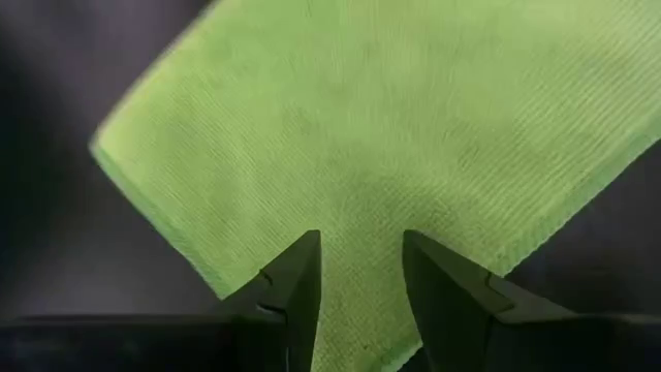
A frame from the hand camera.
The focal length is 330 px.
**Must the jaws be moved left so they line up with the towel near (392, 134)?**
no

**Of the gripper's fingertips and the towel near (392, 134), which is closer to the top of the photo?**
the towel near (392, 134)

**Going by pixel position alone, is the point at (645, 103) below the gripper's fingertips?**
no

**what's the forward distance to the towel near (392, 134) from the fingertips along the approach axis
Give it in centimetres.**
4.1 cm

